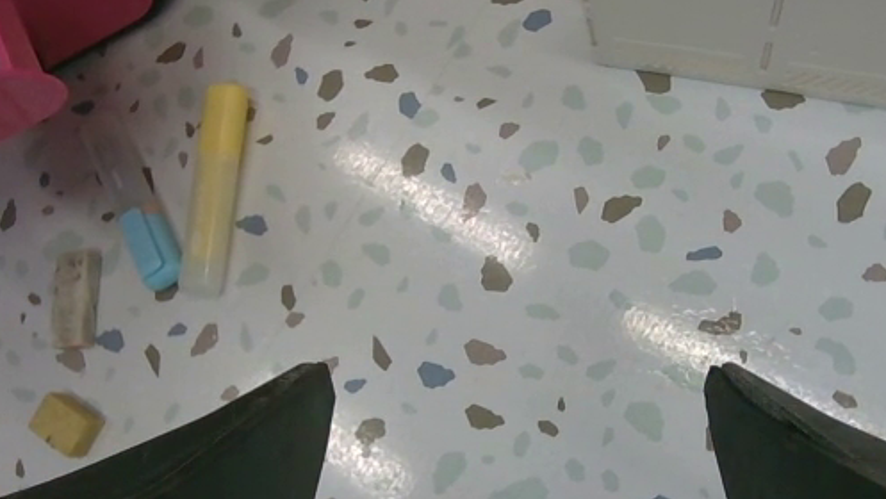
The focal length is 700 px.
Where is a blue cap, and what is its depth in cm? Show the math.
Pixel: (154, 248)
Opposite edges: (137, 208), (169, 285)
Apparent size = √((169 − 137)² + (285 − 208)²) = 83 px
Real size ≈ 4.7 cm
Depth = focal length × real size ÷ apparent size = 700 × 4.7 ÷ 83 = 39.6 cm
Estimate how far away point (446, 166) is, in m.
0.364
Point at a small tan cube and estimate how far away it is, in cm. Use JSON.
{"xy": [66, 423], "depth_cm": 36.7}
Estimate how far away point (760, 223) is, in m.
0.325
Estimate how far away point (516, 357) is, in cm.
33.6
